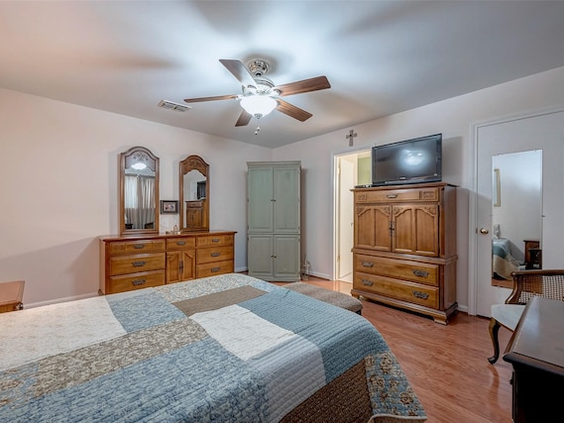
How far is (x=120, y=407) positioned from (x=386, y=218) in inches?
122

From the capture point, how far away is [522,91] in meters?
2.67

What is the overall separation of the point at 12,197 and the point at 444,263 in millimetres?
4744

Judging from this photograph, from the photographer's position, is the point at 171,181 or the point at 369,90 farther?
the point at 171,181

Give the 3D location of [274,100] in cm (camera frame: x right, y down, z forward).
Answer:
(-8, -95, 218)

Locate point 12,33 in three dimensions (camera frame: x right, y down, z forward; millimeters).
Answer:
(-1957, -1293, 1740)

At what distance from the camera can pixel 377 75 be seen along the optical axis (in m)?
2.48

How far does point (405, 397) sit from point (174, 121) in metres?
3.90

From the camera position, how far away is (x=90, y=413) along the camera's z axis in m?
0.64

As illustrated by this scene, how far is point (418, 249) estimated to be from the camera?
2.96 metres

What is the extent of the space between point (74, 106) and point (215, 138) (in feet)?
6.43

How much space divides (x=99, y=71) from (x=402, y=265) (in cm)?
373

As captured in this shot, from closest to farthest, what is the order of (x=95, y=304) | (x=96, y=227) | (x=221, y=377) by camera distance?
(x=221, y=377), (x=95, y=304), (x=96, y=227)

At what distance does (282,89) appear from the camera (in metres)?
2.08

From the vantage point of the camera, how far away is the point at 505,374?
1.95m

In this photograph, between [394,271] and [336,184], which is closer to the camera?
[394,271]

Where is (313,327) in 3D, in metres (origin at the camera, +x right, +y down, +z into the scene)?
(0.14, 0.54, 1.19)

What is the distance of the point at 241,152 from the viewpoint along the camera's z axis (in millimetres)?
4768

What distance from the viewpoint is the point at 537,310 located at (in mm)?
1193

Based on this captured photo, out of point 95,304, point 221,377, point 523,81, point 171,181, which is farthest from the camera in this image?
point 171,181

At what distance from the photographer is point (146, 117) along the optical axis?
3472 millimetres

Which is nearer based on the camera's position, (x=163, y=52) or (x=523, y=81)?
(x=163, y=52)

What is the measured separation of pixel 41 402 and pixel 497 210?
146 inches
